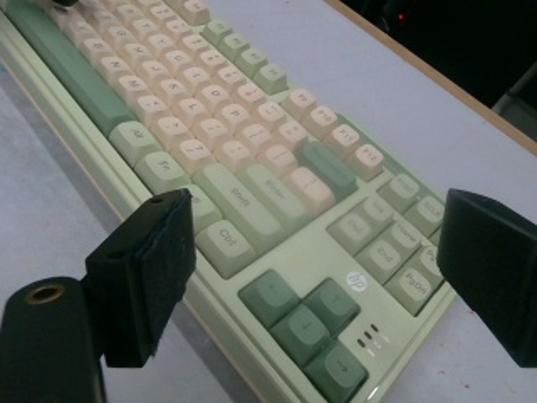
width of the Ctrl key at (225, 247)? Round it.
Answer: 2 centimetres.
What's the as-the-crow-flies distance from the green space bar at (104, 106) to the Ctrl key at (225, 247)?
A. 20 centimetres
B. 10 centimetres
Answer: B
Can you tell me whether the Ctrl key at (225, 247) or the green space bar is closer to the camera?
A. the Ctrl key
B. the green space bar
Answer: A
Please tell me the depth of the keyboard as seen from the camera.
A. 15 centimetres
B. 50 centimetres
C. 27 centimetres
Answer: A
